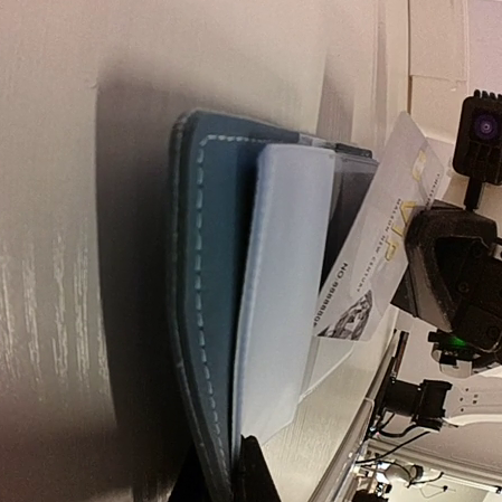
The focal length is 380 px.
### If a caption for this image read 'the pale printed credit card located at column 377, row 248 is on the right, the light blue pages located at column 284, row 287 is on the left', would the caption contain an error?
no

### Slicing the image top to bottom at a point between the pale printed credit card located at column 377, row 248 and the light blue pages located at column 284, row 287, would the pale printed credit card located at column 377, row 248 be in the right or left half?
right

### Suppose scene points in front of the lens get negative z values. Which object's z is the maximum of the two, the pale printed credit card located at column 377, row 248 or the light blue pages located at column 284, row 287?
the light blue pages

